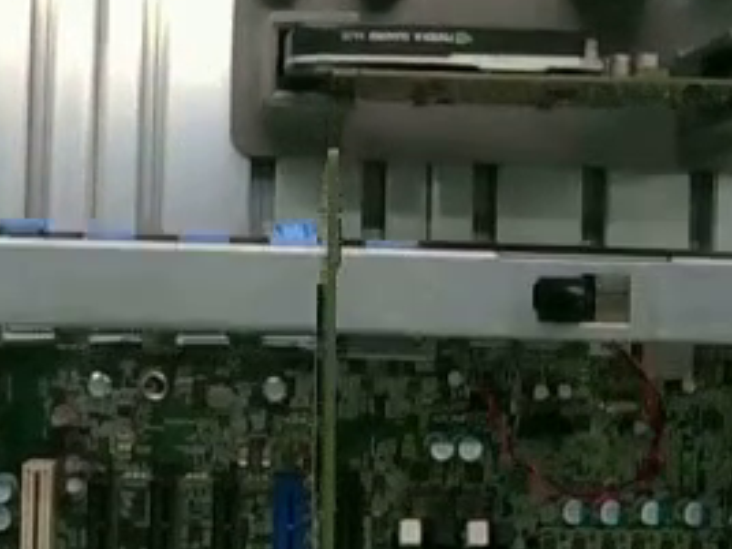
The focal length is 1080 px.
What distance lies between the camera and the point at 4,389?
0.347 m

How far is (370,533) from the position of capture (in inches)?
14.15

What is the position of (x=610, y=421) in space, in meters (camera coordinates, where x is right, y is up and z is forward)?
(0.083, -0.051, 0.373)

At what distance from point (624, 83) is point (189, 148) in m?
0.148

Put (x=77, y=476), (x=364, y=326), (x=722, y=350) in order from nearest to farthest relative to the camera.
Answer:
(x=364, y=326) < (x=77, y=476) < (x=722, y=350)

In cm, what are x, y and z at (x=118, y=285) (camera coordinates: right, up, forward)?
(-4.8, -0.2, 20.6)

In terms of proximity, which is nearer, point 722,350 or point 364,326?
point 364,326

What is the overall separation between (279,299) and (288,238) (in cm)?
3.4

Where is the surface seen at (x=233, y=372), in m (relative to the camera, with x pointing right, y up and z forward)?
(-0.045, -0.033, 0.358)

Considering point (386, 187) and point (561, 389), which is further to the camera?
point (386, 187)

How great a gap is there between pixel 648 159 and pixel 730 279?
0.604 ft

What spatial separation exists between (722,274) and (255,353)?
6.93 inches

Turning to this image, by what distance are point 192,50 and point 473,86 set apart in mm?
110

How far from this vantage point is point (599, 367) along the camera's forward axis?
1.224ft

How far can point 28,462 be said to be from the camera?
33.7 centimetres

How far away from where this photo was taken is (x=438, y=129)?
0.386m

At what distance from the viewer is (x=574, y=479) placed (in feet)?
1.213

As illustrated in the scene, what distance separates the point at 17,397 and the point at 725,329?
0.227 meters

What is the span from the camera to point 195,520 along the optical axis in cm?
35.3

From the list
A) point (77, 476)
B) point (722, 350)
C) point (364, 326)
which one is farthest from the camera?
point (722, 350)

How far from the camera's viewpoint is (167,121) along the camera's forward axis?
376 mm

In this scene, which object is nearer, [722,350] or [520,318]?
[520,318]

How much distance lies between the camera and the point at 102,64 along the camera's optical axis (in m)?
0.374
